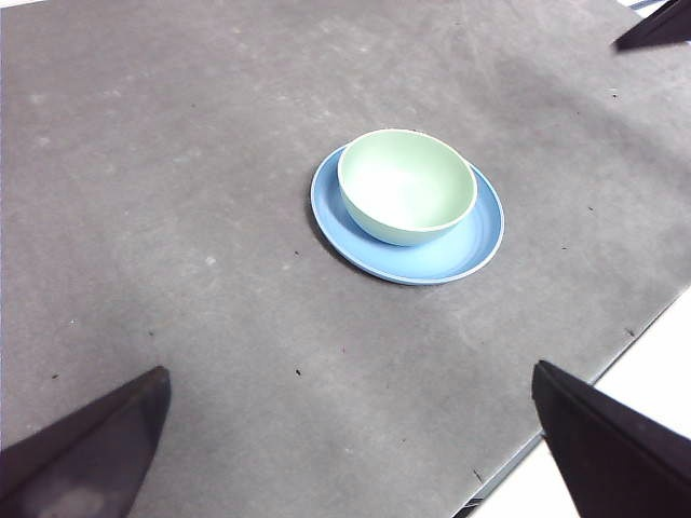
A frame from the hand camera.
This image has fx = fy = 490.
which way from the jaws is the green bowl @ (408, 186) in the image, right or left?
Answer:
right
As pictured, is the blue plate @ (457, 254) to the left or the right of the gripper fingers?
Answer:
right
